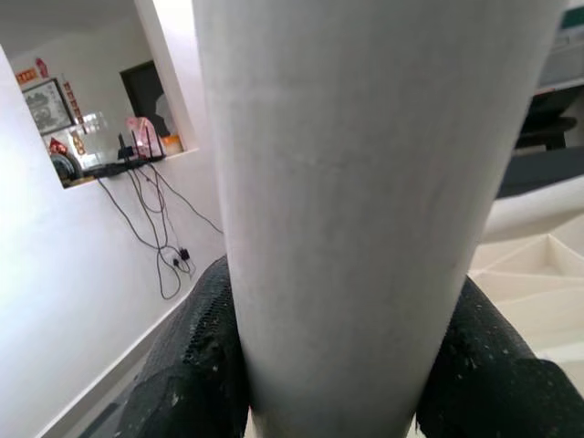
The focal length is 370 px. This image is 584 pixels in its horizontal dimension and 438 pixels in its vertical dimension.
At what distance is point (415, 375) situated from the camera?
0.060 metres

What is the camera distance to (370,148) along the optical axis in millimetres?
46

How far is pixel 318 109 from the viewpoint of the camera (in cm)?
4.5

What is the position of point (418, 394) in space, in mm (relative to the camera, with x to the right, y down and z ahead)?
(22, 30, 65)

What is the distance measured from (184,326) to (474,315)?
0.050 m

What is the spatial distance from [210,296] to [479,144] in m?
0.051

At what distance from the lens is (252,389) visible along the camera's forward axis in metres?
0.068

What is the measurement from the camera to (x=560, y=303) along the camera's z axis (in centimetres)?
29.5

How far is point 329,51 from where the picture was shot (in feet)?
0.137

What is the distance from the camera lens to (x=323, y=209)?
5.1 centimetres

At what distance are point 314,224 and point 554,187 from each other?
471 mm

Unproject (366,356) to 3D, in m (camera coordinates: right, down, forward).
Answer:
(0.011, 0.020, 0.056)

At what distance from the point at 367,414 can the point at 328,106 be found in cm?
4.9

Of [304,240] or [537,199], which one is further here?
[537,199]

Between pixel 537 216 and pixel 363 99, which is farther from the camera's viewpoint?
pixel 537 216

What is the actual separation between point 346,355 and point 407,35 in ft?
0.141

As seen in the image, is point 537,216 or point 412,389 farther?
point 537,216

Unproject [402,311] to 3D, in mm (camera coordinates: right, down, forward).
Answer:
(17, 14, 57)

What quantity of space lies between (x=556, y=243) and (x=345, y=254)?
414 millimetres

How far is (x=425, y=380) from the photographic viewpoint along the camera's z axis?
65mm

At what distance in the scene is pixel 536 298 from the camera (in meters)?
0.304
